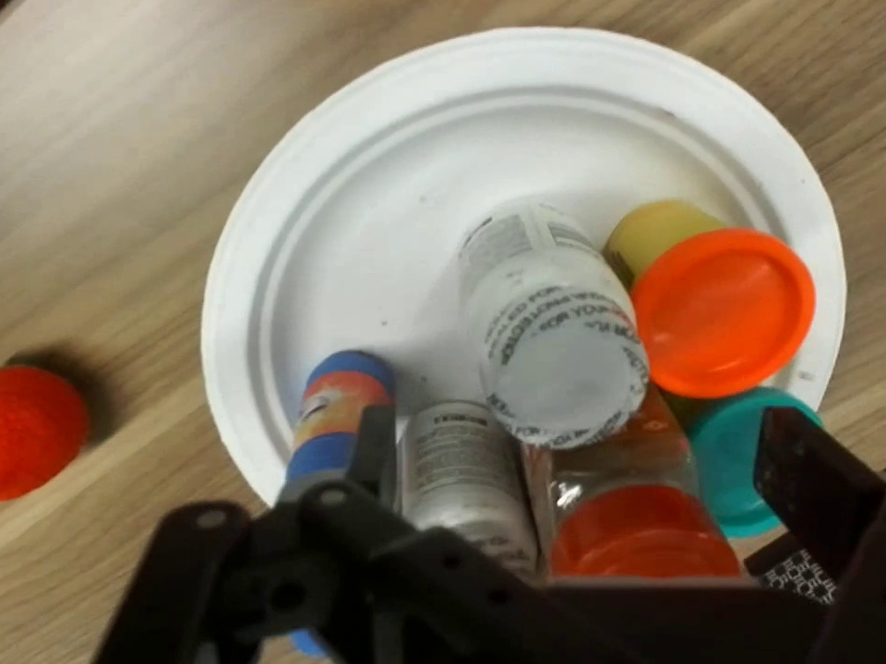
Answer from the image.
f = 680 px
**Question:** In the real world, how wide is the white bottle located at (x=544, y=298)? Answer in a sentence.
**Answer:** The span of the white bottle located at (x=544, y=298) from edge to edge is 4.1 cm.

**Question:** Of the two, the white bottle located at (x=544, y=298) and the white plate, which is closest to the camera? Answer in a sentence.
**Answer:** The nearer to the camera, of the white bottle located at (x=544, y=298) and the white plate, is the white bottle.

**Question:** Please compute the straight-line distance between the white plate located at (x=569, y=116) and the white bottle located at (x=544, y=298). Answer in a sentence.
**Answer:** The white bottle located at (x=544, y=298) lies at a distance from the white plate located at (x=569, y=116) of about 6.9 cm.

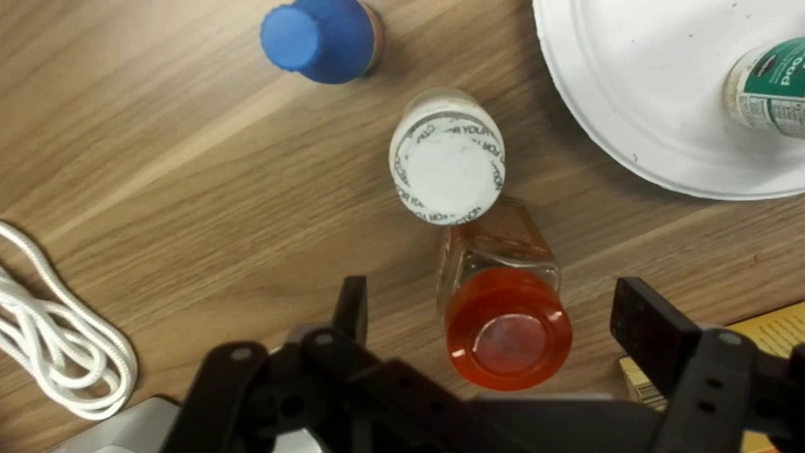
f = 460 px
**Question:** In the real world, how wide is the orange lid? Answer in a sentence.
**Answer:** The span of the orange lid from edge to edge is 4.1 cm.

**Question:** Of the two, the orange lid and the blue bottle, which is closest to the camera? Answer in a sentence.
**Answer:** The nearer to the camera, of the orange lid and the blue bottle, is the blue bottle.

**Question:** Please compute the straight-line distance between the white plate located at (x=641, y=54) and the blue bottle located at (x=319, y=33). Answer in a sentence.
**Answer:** The blue bottle located at (x=319, y=33) lies at a distance from the white plate located at (x=641, y=54) of about 16.9 cm.

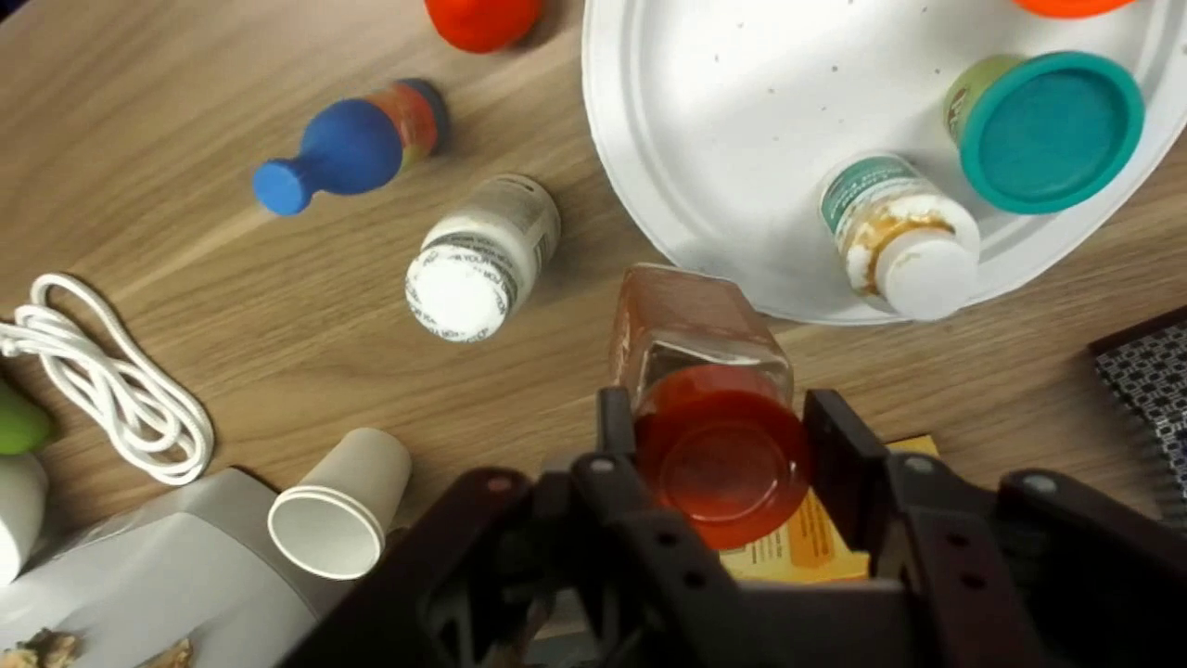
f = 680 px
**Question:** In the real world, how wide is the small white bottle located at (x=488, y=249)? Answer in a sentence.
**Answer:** The span of the small white bottle located at (x=488, y=249) from edge to edge is 4.3 cm.

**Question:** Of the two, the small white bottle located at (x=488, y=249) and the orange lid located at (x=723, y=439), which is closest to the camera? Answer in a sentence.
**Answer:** The nearer to the camera, of the small white bottle located at (x=488, y=249) and the orange lid located at (x=723, y=439), is the orange lid.

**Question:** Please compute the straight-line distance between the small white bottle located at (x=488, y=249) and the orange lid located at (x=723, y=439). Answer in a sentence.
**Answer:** The orange lid located at (x=723, y=439) lies at a distance from the small white bottle located at (x=488, y=249) of about 12.9 cm.

